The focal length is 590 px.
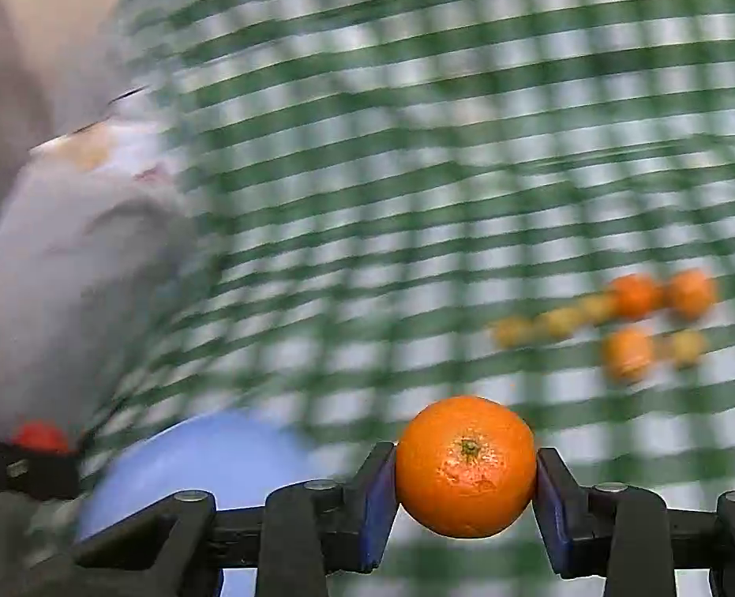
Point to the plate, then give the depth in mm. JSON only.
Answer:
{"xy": [212, 464], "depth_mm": 440}

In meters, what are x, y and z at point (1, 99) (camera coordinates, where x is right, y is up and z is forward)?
(-0.693, 0.365, 0.895)

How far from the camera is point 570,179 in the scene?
59.3 centimetres

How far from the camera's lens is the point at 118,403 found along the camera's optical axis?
542 mm

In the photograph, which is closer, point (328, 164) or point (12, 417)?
point (12, 417)

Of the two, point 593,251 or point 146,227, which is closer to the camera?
point 593,251

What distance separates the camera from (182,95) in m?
0.677

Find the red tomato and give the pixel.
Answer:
(43, 437)

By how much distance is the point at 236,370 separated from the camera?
52.3 centimetres

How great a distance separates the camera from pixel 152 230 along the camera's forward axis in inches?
25.86

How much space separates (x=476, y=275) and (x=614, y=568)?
1.591 ft

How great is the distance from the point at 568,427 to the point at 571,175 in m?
0.323

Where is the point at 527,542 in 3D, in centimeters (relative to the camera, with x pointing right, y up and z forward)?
(9.1, -14.4, 31.6)

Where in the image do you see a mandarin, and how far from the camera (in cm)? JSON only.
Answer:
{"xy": [466, 466], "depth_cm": 12.2}

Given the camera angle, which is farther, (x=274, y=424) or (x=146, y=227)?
(x=146, y=227)

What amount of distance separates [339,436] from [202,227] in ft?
1.208

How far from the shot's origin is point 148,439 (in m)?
0.478

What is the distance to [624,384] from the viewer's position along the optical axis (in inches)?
15.30

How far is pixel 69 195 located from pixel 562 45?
0.580 m

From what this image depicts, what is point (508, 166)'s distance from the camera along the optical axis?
0.635 m
